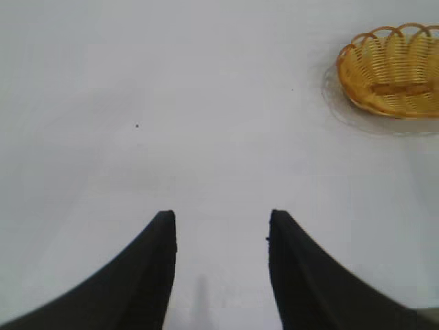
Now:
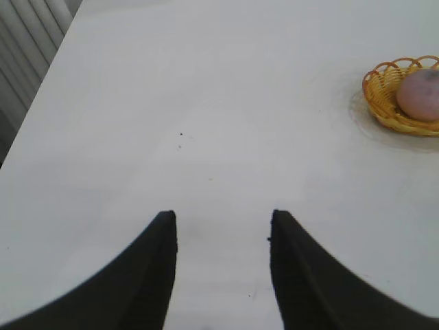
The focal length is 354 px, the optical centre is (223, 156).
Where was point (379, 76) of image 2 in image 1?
[356, 50]
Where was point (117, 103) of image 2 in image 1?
[62, 89]
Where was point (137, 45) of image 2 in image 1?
[81, 11]
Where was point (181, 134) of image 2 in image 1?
[138, 125]
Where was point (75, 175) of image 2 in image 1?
[18, 182]
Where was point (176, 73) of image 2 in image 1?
[129, 49]
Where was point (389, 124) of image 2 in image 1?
[365, 108]
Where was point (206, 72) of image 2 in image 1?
[163, 46]
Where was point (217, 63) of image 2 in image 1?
[176, 34]
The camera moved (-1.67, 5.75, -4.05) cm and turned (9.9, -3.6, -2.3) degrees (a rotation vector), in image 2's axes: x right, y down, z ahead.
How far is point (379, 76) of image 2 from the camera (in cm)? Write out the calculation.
Same point in image 1: (356, 50)
Lens distortion: small
Corrected for the turn = (356, 50) rotated by (-9.9, 3.6, 2.3) degrees = (380, 118)
Disparity in y = 118 - 76 = 42 px
Pixels from centre = 118 - 156 = -38 px
Depth = (focal length × move down - pixels from centre × move ahead) / disparity = (354 × 5.75 - (-38) × (-4.05)) / 42 = (2035.5 - 153.9) / 42 = 1881.6 / 42 = 44.8 cm
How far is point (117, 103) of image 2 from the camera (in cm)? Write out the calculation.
Same point in image 1: (62, 89)
Lens distortion: small
Corrected for the turn = (62, 89) rotated by (-9.9, 3.6, 2.3) degrees = (92, 146)
Disparity in y = 146 - 103 = 43 px
Pixels from centre = 146 - 156 = -10 px
Depth = (focal length × move down - pixels from centre × move ahead) / disparity = (354 × 5.75 - (-10) × (-4.05)) / 43 = (2035.5 - 40.5) / 43 = 1995 / 43 = 46.4 cm
